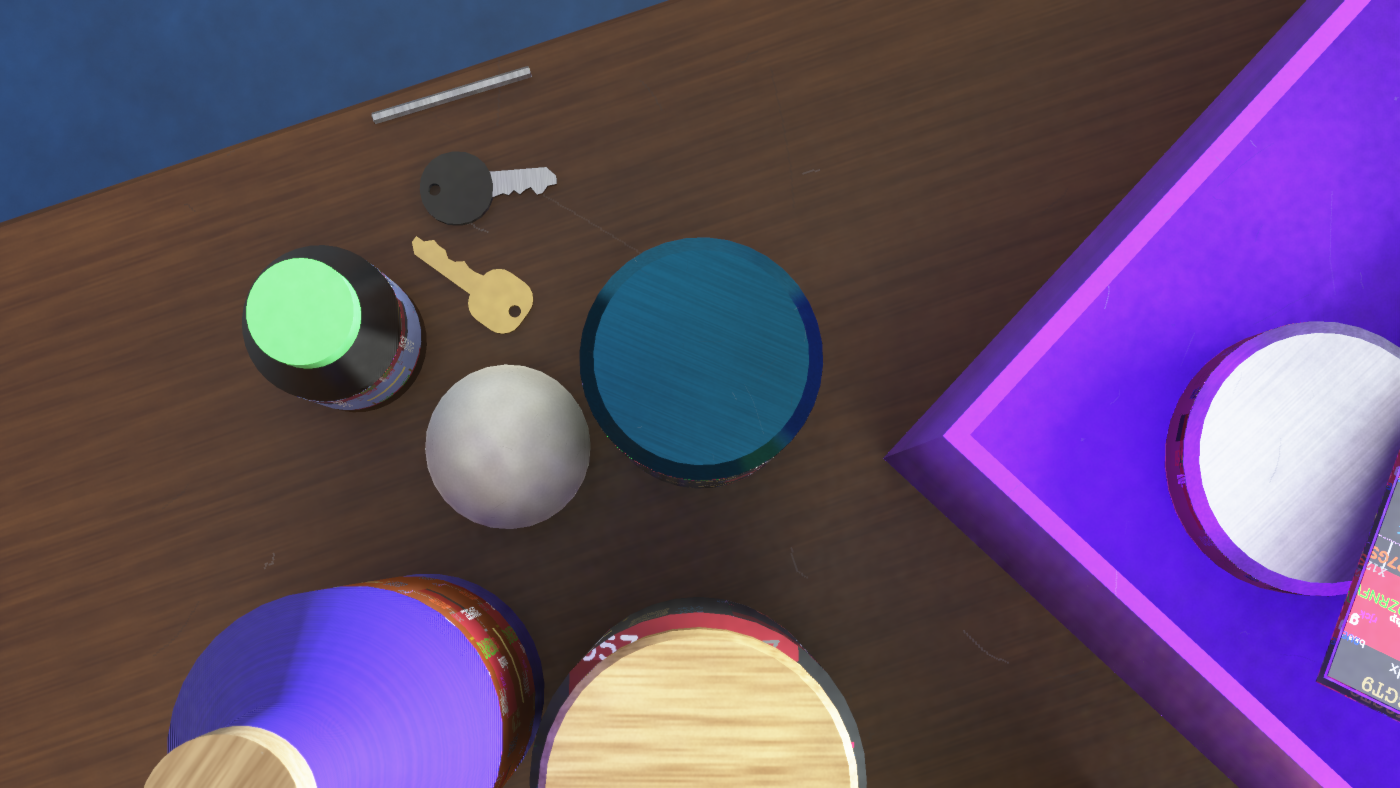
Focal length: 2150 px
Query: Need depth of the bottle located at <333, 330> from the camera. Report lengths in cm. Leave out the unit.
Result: 59.9
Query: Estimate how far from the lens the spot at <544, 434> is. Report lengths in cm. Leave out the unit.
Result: 65.0
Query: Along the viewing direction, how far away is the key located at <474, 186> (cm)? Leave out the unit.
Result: 69.9
